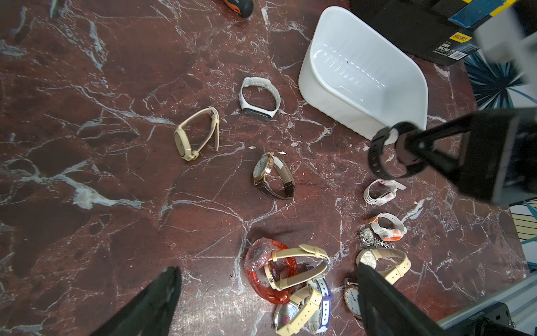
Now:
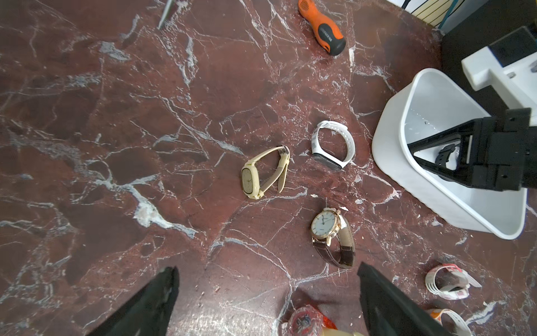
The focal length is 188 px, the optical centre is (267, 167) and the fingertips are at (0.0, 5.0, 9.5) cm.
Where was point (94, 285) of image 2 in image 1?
[48, 272]
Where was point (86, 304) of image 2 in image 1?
[43, 290]
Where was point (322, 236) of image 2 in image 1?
[259, 177]
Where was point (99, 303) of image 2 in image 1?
[57, 286]
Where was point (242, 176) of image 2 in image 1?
[175, 143]
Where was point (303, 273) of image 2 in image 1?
[254, 214]
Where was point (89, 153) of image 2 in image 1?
[6, 153]
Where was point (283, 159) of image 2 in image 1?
[213, 120]
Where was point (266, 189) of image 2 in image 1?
[200, 149]
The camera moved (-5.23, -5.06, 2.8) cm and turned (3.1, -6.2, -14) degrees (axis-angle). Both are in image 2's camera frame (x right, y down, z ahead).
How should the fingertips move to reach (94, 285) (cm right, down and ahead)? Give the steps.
Same point in image 1: (48, 272)
Lens distortion: small
Corrected for the turn = (48, 272) rotated by (-3.1, 6.2, 14) degrees = (69, 223)
Shift in y = 223 − 285 = -62 px
Pixels from centre = 223 − 167 = 56 px
Depth = (focal length × move down − pixels from centre × move ahead) / shift = (188 × (-5.06) − 56 × 2.8) / (-62) = (-951.28 − 156.8) / (-62) = -1108.08 / (-62) = 17.9 cm
Right of the camera ≈ -16.5 cm
Down from the camera ≈ 10.6 cm
Offset = (right, down, depth) − fingertips = (-16.5, 10.6, 17.9) − (0.0, 5.0, 9.5) = (-16.5, 5.6, 8.4) cm
If I closed now, would that point be between the fingertips? no
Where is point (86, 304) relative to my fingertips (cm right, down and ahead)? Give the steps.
Same point in image 1: (43, 290)
Lens distortion: small
Corrected for the turn = (43, 290) rotated by (-3.1, 6.2, 14) degrees = (61, 238)
Shift in y = 238 − 304 = -66 px
Pixels from centre = 238 − 167 = 71 px
Depth = (focal length × move down − pixels from centre × move ahead) / shift = (188 × (-5.06) − 71 × 2.8) / (-66) = (-951.28 − 198.8) / (-66) = -1150.08 / (-66) = 17.4 cm
Right of the camera ≈ -16.9 cm
Down from the camera ≈ 12.0 cm
Offset = (right, down, depth) − fingertips = (-16.9, 12.0, 17.4) − (0.0, 5.0, 9.5) = (-16.9, 7.0, 7.9) cm
If I closed now, would that point be between the fingertips? no
